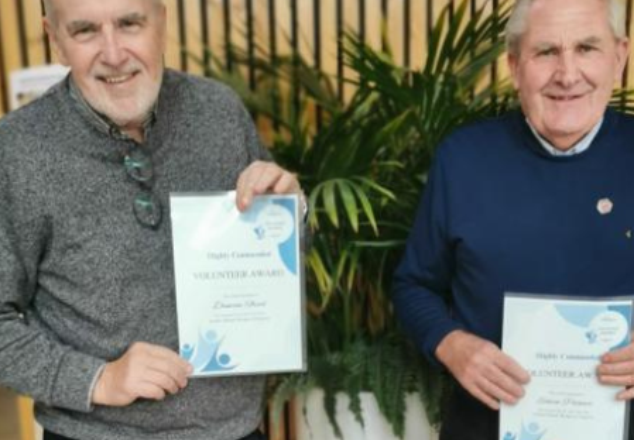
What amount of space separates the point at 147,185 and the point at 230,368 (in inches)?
13.5

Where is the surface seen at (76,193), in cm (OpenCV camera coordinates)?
(-38, -4, 100)

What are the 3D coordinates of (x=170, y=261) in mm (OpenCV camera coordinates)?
(-246, 70, 1048)

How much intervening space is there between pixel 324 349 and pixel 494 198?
904mm

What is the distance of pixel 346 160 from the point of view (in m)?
1.69

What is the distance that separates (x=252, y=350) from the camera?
109 cm

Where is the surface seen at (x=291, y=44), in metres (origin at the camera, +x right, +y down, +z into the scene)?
(-0.09, -0.61, 2.14)

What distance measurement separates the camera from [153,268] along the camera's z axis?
104 centimetres

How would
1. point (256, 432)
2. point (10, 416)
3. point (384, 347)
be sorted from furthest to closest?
1. point (10, 416)
2. point (384, 347)
3. point (256, 432)

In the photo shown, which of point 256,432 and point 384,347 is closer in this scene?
point 256,432

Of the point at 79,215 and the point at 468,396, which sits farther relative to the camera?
the point at 468,396

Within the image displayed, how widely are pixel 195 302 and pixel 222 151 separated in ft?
0.90

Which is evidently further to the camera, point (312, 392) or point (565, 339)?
point (312, 392)

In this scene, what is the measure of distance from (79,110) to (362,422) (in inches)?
44.6

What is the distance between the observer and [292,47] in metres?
2.11

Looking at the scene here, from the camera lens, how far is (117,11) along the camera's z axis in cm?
97

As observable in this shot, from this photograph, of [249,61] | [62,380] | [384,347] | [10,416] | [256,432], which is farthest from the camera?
[10,416]

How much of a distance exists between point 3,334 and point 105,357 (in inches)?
6.2

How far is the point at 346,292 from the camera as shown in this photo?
5.89ft

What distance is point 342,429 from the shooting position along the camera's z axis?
1.79 meters

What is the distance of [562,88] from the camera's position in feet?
3.57

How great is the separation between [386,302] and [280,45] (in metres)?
1.01

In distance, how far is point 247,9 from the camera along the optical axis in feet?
7.24
